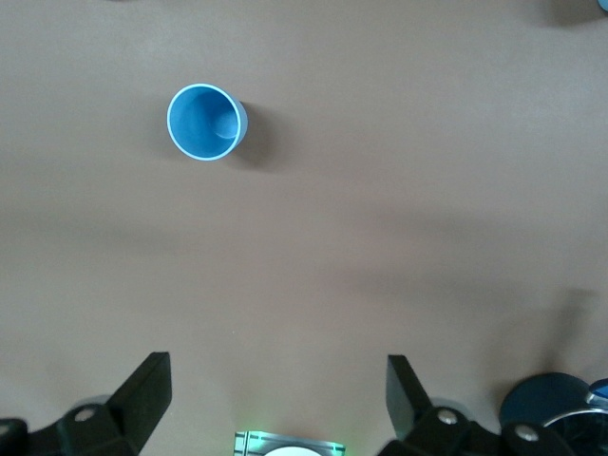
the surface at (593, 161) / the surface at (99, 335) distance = 77.5 cm.
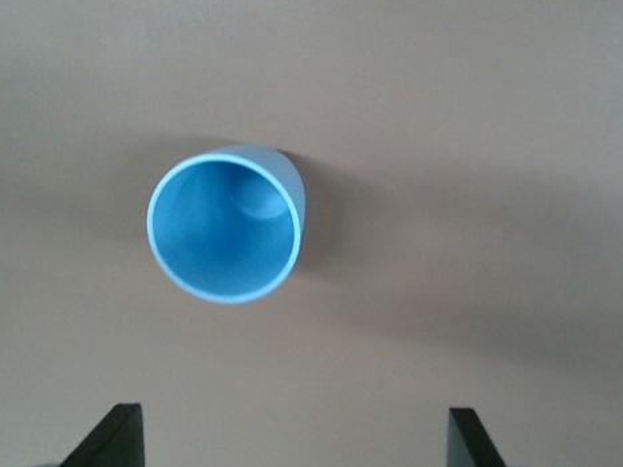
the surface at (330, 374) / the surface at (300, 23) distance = 25.6 cm.
